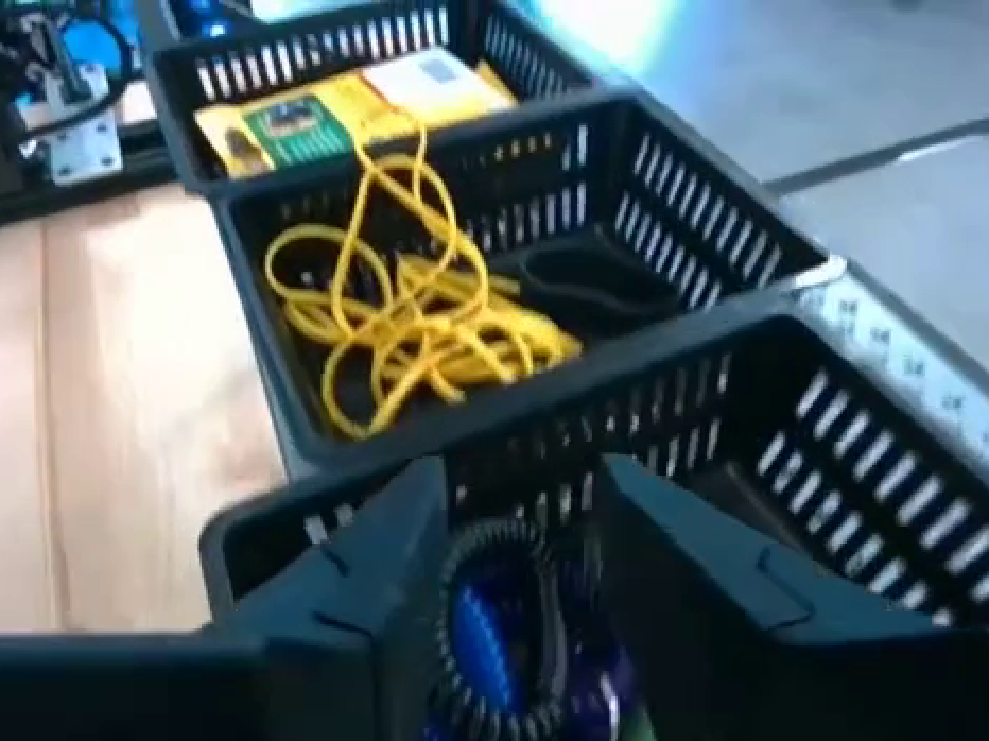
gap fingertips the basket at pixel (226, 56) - 30 centimeters.
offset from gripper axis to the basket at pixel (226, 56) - 13 centimeters to the left; 9 centimeters up.
